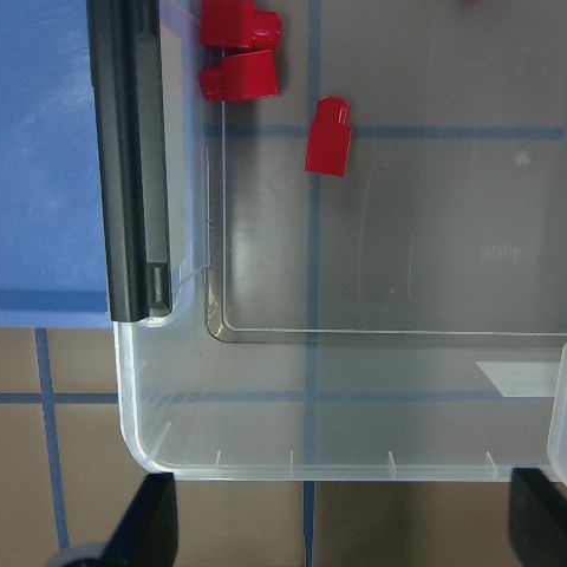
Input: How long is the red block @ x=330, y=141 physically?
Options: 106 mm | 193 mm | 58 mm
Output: 58 mm
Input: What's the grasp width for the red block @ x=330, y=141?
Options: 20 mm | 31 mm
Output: 31 mm
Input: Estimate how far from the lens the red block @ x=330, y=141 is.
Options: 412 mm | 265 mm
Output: 412 mm
